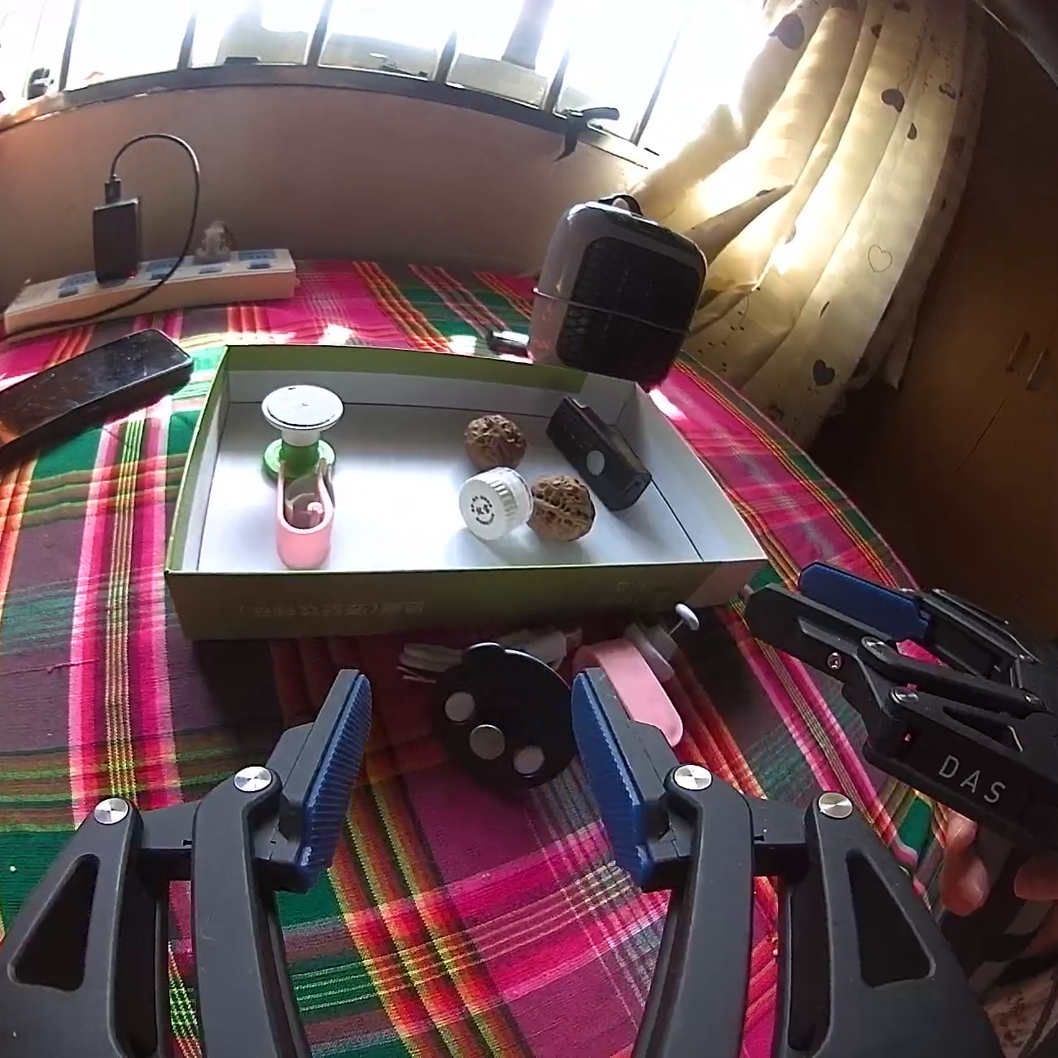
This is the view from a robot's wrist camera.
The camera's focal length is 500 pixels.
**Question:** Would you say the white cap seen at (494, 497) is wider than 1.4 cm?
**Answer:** yes

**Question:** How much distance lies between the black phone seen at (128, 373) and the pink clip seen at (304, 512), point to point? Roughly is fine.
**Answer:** ~16 cm

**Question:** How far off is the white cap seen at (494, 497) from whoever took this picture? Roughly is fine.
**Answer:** ~20 cm

